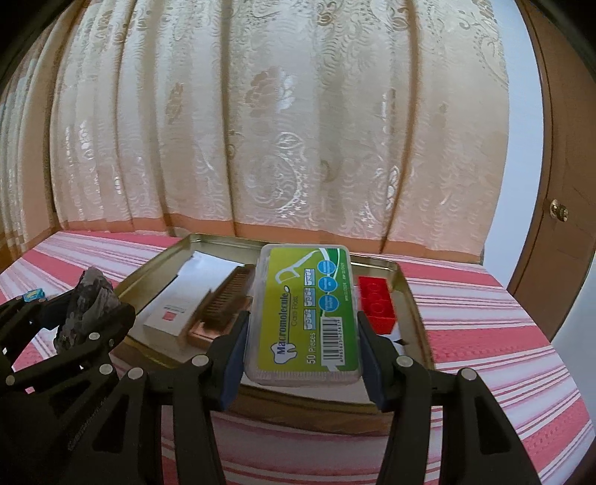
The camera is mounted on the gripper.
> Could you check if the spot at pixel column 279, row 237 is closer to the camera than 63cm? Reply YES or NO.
YES
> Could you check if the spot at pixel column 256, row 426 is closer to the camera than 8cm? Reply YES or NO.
NO
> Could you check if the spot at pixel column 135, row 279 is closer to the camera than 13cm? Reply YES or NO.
NO
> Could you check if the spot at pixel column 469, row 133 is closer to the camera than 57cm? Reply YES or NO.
YES
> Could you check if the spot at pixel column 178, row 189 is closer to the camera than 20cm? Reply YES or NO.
NO
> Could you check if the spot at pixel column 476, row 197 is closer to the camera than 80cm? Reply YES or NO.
YES
